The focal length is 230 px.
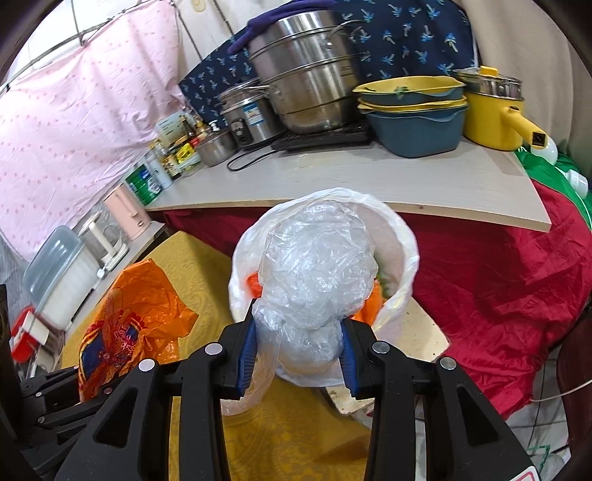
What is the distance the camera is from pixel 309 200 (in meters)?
0.354

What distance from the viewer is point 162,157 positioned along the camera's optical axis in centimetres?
95.8

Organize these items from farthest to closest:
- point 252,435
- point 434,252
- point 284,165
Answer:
1. point 284,165
2. point 434,252
3. point 252,435

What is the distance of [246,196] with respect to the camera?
1.603 ft

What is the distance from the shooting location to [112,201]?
71.7cm

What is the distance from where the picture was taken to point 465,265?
40.8 centimetres

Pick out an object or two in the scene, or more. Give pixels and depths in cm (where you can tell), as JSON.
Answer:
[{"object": "white-lined bin", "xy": [400, 259]}, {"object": "white counter", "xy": [370, 178], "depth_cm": 36.7}, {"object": "yellow pot", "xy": [496, 111]}]

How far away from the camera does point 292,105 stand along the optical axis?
0.470 metres

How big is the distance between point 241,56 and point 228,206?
0.761 metres

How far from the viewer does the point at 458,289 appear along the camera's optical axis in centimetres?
45.6

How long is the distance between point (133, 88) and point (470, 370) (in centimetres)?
184.7

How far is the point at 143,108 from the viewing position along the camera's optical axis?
2.789ft

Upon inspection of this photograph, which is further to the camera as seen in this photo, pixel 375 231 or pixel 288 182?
pixel 288 182

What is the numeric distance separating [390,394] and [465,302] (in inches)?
23.13

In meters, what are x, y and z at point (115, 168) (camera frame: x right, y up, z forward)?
(-0.915, 0.405, 0.832)

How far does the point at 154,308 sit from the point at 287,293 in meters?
0.095

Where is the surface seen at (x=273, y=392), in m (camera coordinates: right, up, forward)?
(-0.028, -0.168, 0.229)
